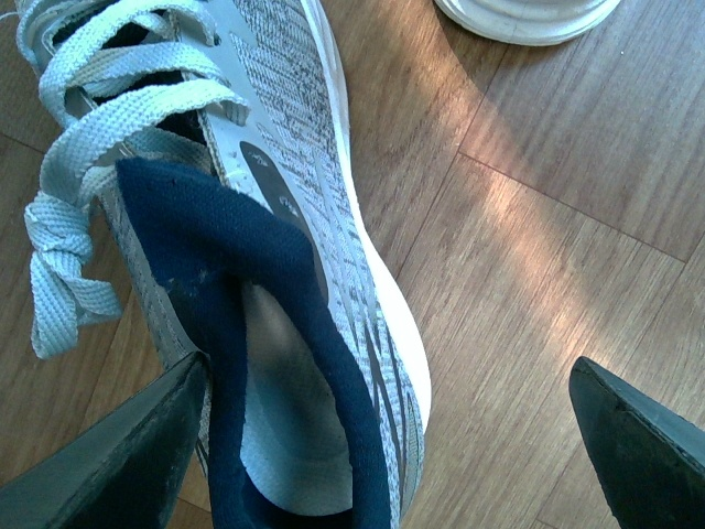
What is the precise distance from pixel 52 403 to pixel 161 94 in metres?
0.187

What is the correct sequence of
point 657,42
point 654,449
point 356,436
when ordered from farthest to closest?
1. point 657,42
2. point 356,436
3. point 654,449

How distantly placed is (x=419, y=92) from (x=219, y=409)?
141mm

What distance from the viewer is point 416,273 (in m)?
0.187

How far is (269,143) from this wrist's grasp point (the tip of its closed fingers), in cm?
6.0

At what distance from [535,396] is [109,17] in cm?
19.8

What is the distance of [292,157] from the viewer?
112 millimetres

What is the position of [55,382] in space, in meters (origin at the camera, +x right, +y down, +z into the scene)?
(-0.140, 0.054, 0.205)

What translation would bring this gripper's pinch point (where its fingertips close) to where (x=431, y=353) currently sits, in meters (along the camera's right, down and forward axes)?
(0.026, 0.014, 0.091)

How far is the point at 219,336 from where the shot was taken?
0.090 meters

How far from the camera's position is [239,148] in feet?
0.300

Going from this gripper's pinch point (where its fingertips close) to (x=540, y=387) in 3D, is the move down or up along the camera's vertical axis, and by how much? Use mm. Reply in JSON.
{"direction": "down", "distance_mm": 29}

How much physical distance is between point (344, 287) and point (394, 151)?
92 mm

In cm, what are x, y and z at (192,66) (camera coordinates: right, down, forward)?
(-3.6, -4.5, 9.7)

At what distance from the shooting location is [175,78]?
0.317 ft

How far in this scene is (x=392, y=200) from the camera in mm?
183

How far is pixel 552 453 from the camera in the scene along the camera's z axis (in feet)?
0.639

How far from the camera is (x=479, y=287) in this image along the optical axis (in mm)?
186

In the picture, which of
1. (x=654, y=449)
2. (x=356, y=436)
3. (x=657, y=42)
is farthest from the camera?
(x=657, y=42)

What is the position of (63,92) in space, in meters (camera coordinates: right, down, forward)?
(-0.062, -0.038, 0.093)

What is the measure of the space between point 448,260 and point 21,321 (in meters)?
0.197

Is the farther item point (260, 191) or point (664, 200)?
point (664, 200)

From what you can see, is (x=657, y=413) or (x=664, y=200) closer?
(x=657, y=413)

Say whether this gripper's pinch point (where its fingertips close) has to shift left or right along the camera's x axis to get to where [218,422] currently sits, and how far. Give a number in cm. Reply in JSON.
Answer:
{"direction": "left", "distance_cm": 3.9}

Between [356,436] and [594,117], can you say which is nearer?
[356,436]

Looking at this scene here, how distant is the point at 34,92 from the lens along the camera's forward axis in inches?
7.36

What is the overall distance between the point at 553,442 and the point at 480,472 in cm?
3.5
